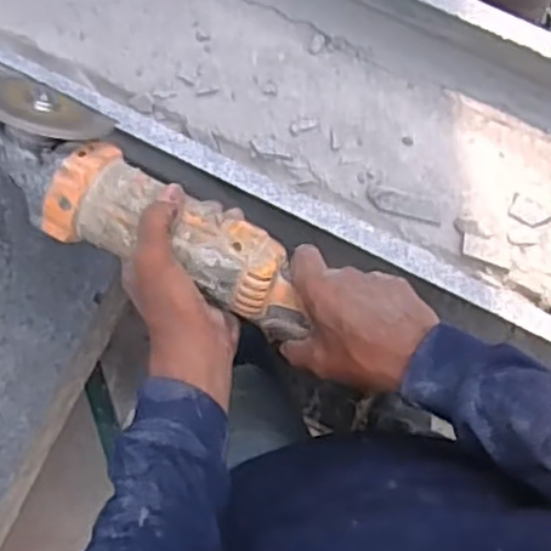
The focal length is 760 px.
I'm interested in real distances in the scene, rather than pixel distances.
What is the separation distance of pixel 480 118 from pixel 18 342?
0.608 meters

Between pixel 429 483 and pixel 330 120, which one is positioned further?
pixel 330 120

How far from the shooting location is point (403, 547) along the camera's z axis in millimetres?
421

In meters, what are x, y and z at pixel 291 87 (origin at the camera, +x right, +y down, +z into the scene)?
(0.014, -0.160, 0.640)

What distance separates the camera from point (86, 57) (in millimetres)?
659

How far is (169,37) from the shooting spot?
0.650 meters

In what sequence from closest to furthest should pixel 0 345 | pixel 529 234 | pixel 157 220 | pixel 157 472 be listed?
pixel 157 472 < pixel 157 220 < pixel 529 234 < pixel 0 345

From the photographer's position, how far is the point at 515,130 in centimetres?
61.9

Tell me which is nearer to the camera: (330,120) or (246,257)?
(246,257)

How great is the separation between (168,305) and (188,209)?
0.075 metres

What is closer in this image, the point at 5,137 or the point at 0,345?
the point at 5,137

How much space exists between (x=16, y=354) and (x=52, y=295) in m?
0.084

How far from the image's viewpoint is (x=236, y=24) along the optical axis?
64.3 cm

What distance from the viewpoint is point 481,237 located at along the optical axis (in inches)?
24.23

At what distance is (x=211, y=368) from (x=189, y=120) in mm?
233

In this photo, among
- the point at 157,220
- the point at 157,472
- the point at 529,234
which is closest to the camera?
the point at 157,472

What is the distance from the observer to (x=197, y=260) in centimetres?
54.8

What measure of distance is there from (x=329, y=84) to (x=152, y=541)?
38.7 cm

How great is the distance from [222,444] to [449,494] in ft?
0.486

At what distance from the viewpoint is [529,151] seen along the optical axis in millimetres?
618

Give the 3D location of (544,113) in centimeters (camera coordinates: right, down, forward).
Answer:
(22.1, -13.4, 61.5)

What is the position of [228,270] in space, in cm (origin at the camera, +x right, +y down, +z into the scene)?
(-3.3, -0.5, 54.4)

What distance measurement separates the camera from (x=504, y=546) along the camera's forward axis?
42.0 centimetres
